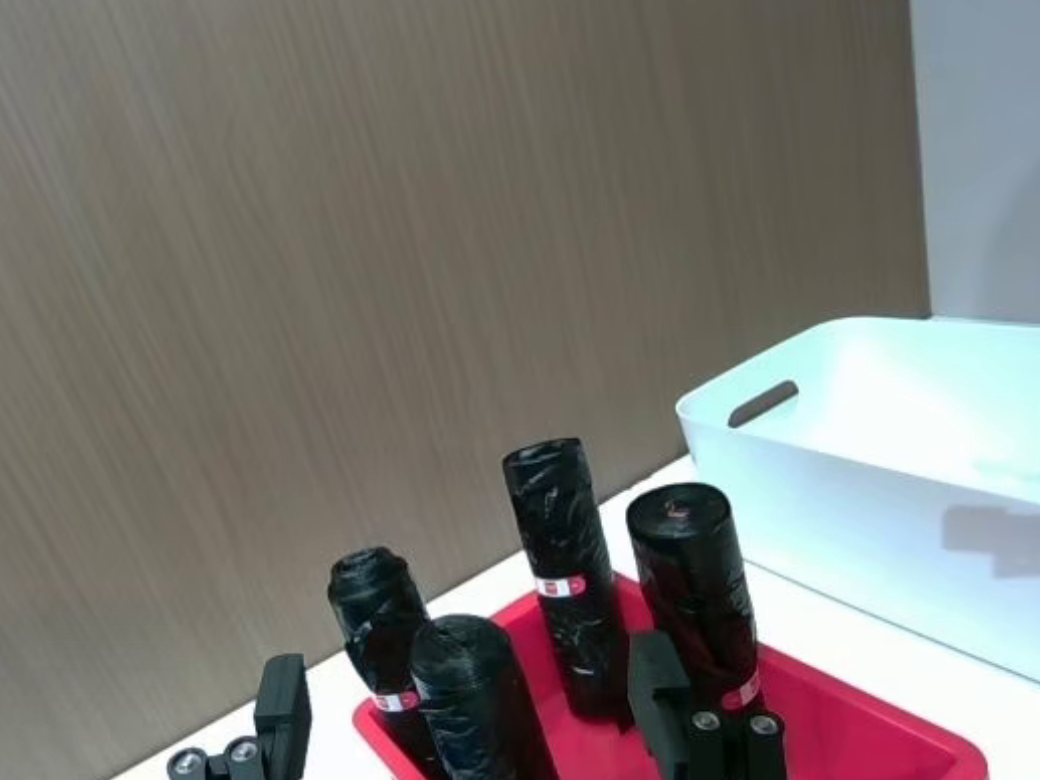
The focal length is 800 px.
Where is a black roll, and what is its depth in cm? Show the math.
Position in the image: (475, 700)
Edges: (437, 748), (536, 714)
Size in the image = sqrt((536 - 437)^2 + (748 - 714)^2) = 105 px
Actual size: about 4.1 cm
Distance from the camera = focal length * actual size / size in the image = 800 * 4.1 / 105 = 31.2 cm
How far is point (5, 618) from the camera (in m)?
0.498
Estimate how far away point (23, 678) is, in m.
0.509
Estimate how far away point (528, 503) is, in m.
0.424
